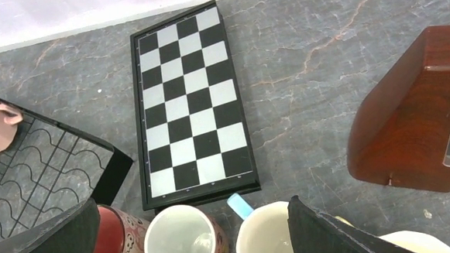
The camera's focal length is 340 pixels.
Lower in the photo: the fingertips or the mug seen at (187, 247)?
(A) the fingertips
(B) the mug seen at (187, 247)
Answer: B
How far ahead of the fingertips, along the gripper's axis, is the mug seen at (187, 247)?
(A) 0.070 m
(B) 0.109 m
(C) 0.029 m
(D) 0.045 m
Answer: B
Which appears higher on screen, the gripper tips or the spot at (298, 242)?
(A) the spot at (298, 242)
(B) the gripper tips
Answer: B
